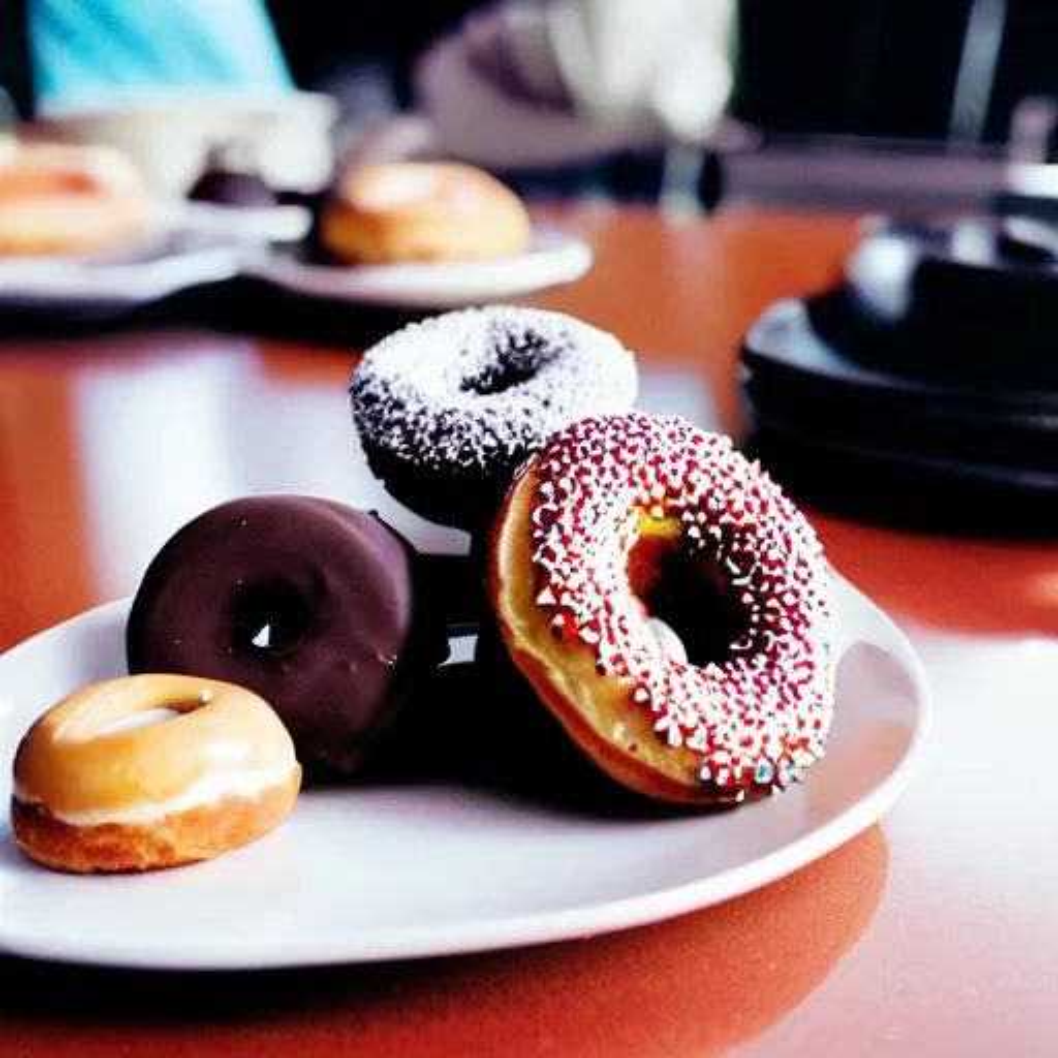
real length of the white ceramic plate at (434, 277): 0.17m
lens-to-chocolate frosted donut at (292, 616) distance: 0.53m
the chocolate frosted donut at (292, 616) longest visible dimension: 0.07m
distance camera to the white ceramic plate at (434, 277): 1.01m
